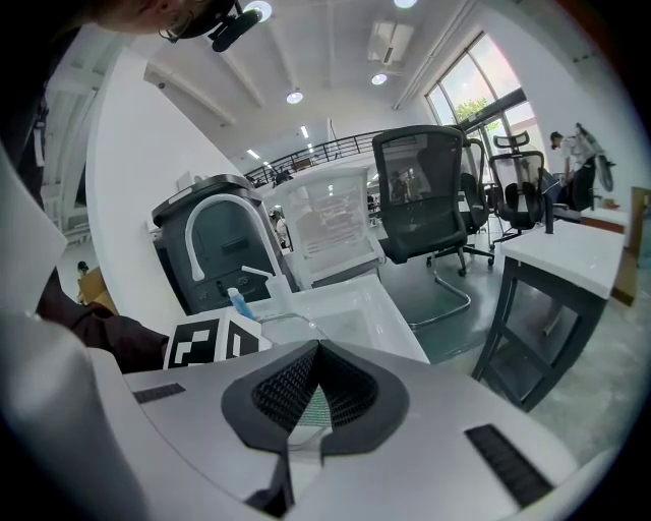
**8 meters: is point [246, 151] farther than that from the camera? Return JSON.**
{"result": false}

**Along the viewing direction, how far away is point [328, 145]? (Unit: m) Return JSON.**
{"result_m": 4.714}

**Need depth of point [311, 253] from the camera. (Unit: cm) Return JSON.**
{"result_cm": 77.7}

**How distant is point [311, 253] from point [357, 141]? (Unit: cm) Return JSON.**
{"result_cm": 596.5}

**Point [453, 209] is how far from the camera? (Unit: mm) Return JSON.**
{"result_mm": 654}

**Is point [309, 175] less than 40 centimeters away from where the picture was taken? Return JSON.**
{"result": false}

